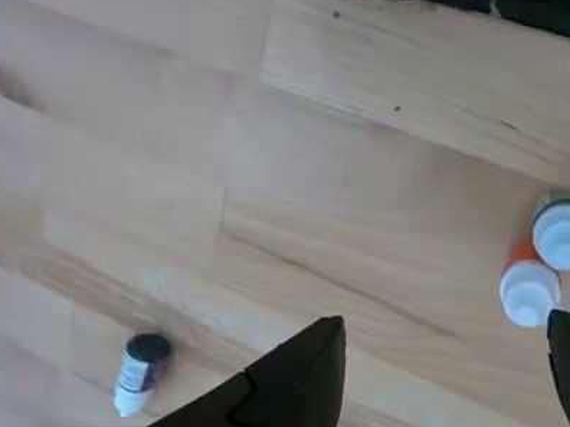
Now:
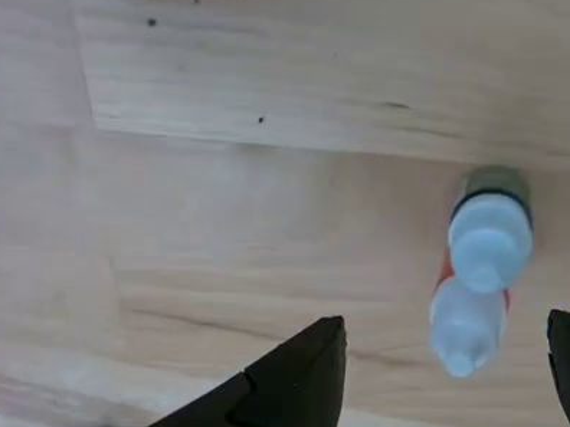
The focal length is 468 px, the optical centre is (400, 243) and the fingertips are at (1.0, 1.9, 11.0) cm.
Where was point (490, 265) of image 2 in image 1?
out of view
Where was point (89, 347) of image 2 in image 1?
[177, 258]
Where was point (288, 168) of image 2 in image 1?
[401, 152]
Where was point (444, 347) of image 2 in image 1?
[512, 305]
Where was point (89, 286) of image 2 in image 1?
[200, 207]
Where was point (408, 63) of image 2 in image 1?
[526, 97]
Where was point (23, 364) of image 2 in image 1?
[112, 260]
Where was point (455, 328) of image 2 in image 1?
[530, 290]
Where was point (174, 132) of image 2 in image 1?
[322, 100]
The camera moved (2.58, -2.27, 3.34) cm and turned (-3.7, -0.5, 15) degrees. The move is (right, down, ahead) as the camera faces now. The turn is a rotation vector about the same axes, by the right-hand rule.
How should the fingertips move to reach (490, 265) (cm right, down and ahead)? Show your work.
In image 1: out of view, so can't triangulate
Depth by eye ≈ 9.1 cm
Right of the camera = (x - centre x) × depth / focal length = (490 - 400) × 9.1 / 468 = 1.8 cm
Down from the camera = (y - centre y) × depth / focal length = (265 - 243) × 9.1 / 468 = 0.4 cm
From the fingertips = (right, down, depth) - fingertips = (1.8, 0.4, 9.1) - (1.0, 1.9, 11.0) = (0.8, -1.5, -1.9) cm
Would closing now pinch that exact spot? no
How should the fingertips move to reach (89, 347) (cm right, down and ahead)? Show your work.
In image 1: (177, 258)
Lens distortion: small
Without the rotation = (177, 258) rotated by (3.7, 0.5, -15) degrees = (190, 284)
Parallax in x = 190 - 89 = 101 px
Pixels from centre = 190 - 400 = -210 px
Depth = (focal length × move right - pixels from centre × move ahead) / parallax = (468 × 2.58 - (-210) × 3.34) / 101 = (1207.44 - (-701.4)) / 101 = 1908.84 / 101 = 18.9 cm
Right of the camera = (x - centre x) × depth / focal length = (89 - 400) × 18.9 / 468 = -12.6 cm
Down from the camera = (y - centre y) × depth / focal length = (347 - 243) × 18.9 / 468 = 4.2 cm
From the fingertips = (right, down, depth) - fingertips = (-12.6, 4.2, 18.9) - (1.0, 1.9, 11.0) = (-13.6, 2.3, 7.9) cm
Would closing now pinch that exact spot? no
